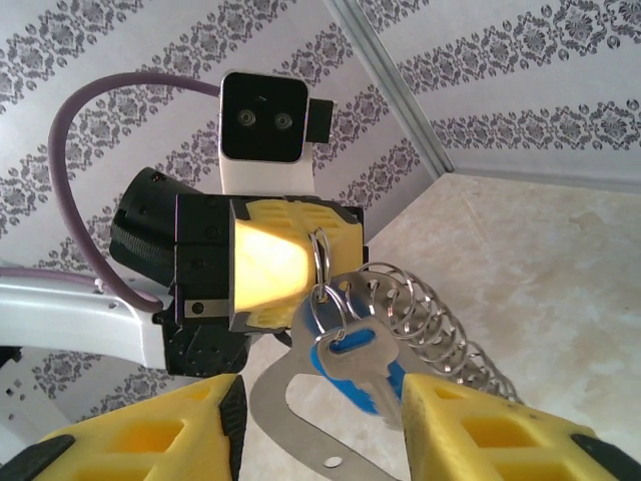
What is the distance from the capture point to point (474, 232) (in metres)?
0.616

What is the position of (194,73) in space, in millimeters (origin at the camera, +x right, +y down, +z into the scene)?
(-223, -302, 692)

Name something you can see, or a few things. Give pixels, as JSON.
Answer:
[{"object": "small ring", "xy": [319, 259]}, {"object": "keyring", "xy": [365, 355]}]

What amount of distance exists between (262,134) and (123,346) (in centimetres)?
20.7

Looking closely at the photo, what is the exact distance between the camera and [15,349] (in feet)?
1.204

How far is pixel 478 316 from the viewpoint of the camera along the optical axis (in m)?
0.486

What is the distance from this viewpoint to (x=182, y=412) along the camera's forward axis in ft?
0.238

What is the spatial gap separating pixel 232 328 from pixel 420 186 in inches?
31.00

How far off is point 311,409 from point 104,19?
688mm

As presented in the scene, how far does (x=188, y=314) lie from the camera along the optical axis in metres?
0.196

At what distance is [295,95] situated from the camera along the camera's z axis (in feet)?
0.641

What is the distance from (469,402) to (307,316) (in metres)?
0.060

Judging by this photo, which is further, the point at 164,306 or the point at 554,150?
the point at 554,150

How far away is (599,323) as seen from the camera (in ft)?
1.257

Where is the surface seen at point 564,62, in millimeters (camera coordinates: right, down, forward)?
(298, -223, 477)

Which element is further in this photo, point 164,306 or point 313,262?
point 164,306

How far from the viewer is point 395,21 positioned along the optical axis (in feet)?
2.233

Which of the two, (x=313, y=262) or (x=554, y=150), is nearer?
(x=313, y=262)
